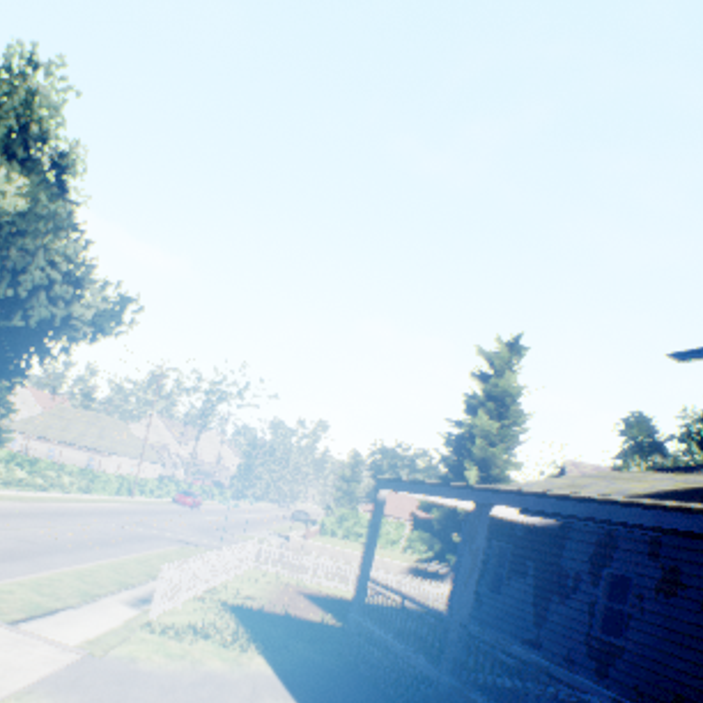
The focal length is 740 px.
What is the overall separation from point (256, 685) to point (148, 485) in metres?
55.8

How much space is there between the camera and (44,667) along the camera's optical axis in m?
10.6

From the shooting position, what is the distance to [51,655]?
441 inches

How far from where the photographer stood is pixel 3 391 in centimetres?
5693

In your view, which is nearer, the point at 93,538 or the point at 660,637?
the point at 660,637

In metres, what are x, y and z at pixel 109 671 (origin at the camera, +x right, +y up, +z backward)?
(-4.02, -5.33, -11.22)

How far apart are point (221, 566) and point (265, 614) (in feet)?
11.3

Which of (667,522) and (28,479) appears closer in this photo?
(667,522)

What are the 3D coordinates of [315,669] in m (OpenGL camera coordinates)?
(-0.79, -6.83, -15.10)

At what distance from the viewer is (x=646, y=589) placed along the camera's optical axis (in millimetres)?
16211

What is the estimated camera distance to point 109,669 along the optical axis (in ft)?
37.2

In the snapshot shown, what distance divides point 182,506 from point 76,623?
2167 inches

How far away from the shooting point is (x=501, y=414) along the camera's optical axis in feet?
157

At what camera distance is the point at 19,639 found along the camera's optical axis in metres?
11.5

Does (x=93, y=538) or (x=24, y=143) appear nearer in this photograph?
(x=93, y=538)

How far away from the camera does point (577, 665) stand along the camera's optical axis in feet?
56.9

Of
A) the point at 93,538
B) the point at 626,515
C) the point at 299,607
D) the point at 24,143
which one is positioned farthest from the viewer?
the point at 24,143

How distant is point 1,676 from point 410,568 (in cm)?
3748

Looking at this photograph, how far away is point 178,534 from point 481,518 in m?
28.1

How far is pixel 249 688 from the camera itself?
40.8ft

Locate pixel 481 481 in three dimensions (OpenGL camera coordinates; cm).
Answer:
(770, -824, -4637)

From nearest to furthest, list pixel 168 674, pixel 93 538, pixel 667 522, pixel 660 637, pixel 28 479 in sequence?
1. pixel 667 522
2. pixel 168 674
3. pixel 660 637
4. pixel 93 538
5. pixel 28 479

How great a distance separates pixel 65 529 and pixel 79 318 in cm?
1332
